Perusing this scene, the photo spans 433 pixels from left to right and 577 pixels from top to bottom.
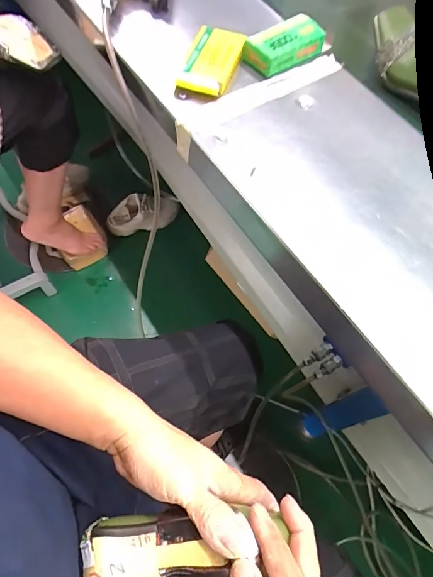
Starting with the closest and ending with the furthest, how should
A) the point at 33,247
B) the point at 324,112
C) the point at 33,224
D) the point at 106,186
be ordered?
the point at 324,112 < the point at 33,224 < the point at 33,247 < the point at 106,186

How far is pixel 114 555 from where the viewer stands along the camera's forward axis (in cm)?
29.7

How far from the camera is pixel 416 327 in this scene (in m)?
0.357

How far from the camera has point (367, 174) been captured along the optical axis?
0.425 meters

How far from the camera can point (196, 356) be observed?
0.515 meters

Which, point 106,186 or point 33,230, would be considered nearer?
point 33,230

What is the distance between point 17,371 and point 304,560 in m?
0.253

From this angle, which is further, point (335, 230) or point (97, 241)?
point (97, 241)

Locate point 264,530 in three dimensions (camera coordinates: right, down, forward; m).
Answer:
(0.031, 0.160, 0.246)

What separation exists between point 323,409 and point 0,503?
0.700 meters

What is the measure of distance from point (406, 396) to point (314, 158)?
31.5 centimetres

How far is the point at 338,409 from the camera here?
74.4 cm

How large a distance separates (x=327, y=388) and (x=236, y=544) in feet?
1.891

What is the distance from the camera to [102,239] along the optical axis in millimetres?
1106

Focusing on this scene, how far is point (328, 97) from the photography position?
0.478 metres

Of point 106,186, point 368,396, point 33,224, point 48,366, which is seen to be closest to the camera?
point 48,366

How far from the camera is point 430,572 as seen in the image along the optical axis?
0.785m

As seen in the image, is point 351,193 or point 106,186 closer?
point 351,193

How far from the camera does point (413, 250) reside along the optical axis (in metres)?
0.382

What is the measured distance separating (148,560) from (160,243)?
988mm

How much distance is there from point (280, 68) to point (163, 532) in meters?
0.526

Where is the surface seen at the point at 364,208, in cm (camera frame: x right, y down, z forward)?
(16.2, -8.8, 40.7)

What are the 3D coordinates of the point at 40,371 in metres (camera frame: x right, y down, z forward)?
(-0.139, 0.065, 0.294)
